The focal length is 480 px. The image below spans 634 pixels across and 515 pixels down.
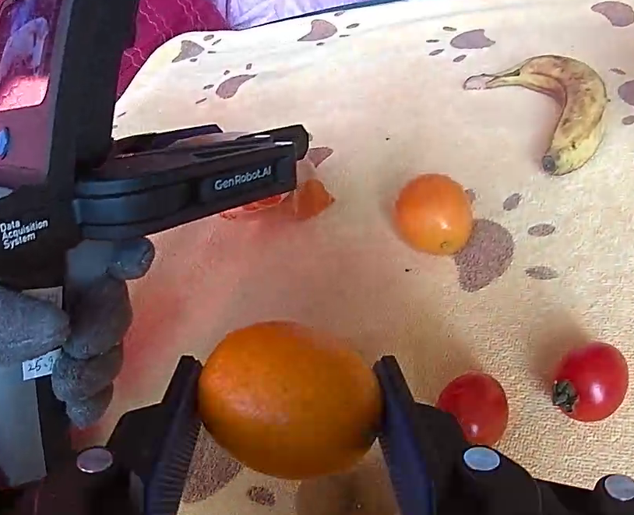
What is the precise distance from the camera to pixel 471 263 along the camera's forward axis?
0.226 meters

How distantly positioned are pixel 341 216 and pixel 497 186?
9.2cm

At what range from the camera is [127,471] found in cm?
7.4

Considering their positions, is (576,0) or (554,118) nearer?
(554,118)

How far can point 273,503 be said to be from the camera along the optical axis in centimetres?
17.6

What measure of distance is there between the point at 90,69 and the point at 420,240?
6.28 inches

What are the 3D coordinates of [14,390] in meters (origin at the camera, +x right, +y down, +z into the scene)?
(-0.110, 0.050, 0.146)

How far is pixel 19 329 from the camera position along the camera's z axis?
5.02 inches

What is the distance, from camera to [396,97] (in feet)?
1.140

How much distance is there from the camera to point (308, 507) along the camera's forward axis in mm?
171

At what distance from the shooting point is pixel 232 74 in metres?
0.461

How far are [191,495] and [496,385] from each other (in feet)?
0.444

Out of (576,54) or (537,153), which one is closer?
(537,153)

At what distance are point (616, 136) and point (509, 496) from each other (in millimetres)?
261

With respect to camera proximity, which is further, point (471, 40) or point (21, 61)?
point (471, 40)

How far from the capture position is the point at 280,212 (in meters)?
0.298

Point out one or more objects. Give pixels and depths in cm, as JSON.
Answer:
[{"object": "brownish fruit", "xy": [344, 507], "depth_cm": 16.7}]

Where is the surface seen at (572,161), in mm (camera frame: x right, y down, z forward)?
(140, -51, 232)
